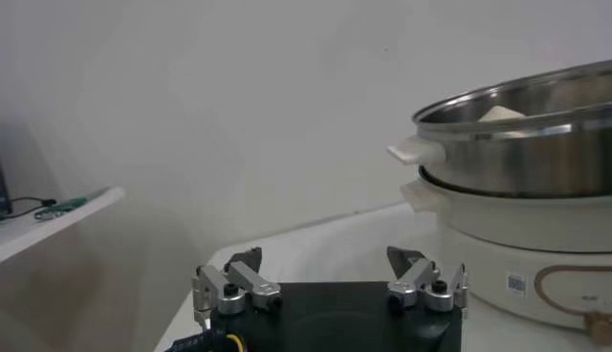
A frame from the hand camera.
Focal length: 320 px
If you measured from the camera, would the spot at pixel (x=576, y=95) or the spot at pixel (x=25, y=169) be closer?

The spot at pixel (x=576, y=95)

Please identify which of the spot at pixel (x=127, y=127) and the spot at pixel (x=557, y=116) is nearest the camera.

The spot at pixel (x=557, y=116)

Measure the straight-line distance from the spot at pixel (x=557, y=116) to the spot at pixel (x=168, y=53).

Around 67.3 cm

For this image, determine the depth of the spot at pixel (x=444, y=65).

Around 63.6 cm

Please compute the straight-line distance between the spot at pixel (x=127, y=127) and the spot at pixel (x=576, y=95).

Around 83.0 cm

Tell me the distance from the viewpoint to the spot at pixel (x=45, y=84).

Around 68.9 cm

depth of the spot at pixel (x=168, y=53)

Around 65.8 cm

